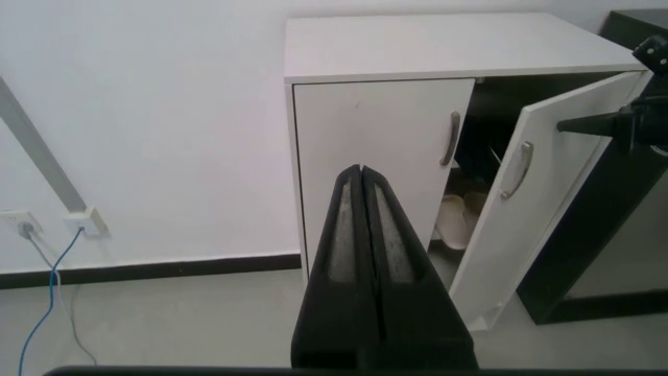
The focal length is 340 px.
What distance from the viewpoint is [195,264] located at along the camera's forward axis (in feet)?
4.097

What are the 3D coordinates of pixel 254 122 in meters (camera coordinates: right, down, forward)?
(-0.209, -0.184, 0.907)

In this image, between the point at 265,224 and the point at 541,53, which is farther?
the point at 265,224

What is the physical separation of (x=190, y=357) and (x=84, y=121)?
0.765 m

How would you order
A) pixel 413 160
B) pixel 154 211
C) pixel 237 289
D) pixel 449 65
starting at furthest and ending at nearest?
1. pixel 237 289
2. pixel 154 211
3. pixel 413 160
4. pixel 449 65

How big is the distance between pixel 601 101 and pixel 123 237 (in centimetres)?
131.8

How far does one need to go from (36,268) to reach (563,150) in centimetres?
161.4

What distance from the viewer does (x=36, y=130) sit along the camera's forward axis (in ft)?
2.837

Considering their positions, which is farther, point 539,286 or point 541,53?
point 539,286

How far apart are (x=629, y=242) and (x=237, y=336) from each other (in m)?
1.163

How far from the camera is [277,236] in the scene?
121.2 cm

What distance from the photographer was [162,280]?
4.204ft

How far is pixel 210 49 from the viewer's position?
0.780 meters

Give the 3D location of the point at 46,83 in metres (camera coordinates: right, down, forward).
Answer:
(-0.670, -0.255, 0.795)

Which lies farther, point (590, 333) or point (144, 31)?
point (590, 333)

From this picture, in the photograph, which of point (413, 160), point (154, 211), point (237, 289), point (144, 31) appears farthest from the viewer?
point (237, 289)

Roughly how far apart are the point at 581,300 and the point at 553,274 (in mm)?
178

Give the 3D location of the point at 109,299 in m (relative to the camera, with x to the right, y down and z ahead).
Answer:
(-0.810, 0.385, 1.230)

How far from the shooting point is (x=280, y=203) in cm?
110.6

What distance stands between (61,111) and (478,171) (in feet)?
3.268

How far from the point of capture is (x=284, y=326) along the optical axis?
1162 millimetres

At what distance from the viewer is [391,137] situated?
1.932 ft

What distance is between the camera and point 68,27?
0.726m
